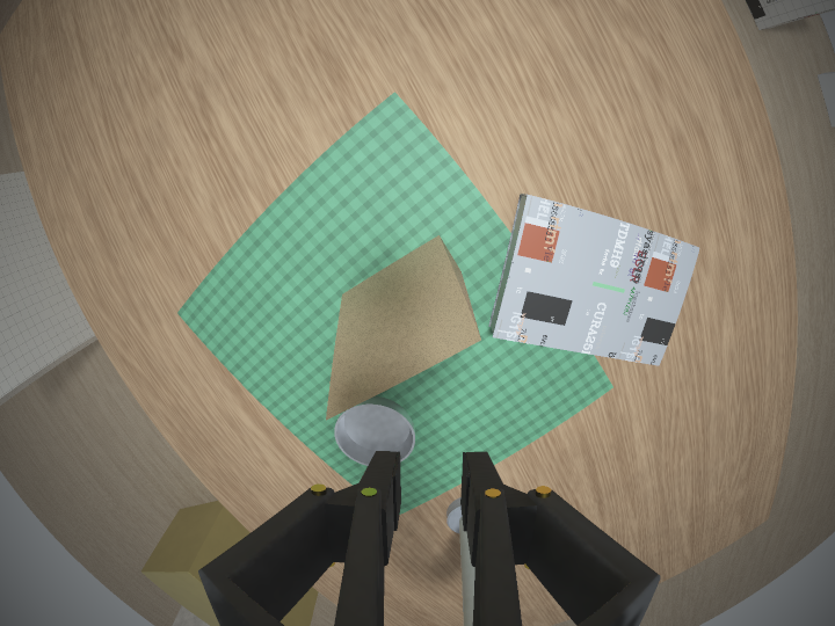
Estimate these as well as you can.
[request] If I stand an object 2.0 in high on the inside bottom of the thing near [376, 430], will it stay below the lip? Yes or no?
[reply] No.
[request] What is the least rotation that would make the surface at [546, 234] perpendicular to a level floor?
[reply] Roughly 90°.
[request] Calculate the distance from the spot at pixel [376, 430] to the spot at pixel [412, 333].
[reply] Roughly 10.5 in.
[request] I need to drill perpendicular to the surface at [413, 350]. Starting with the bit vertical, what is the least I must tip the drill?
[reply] Roughly 76°.
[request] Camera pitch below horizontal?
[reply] Roughly 70°.
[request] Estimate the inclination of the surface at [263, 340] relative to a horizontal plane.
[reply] Roughly 0°.
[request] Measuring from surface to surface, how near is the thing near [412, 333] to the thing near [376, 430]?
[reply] Roughly 3.7 in.
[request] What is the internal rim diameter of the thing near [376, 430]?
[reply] Roughly 4.2 in.
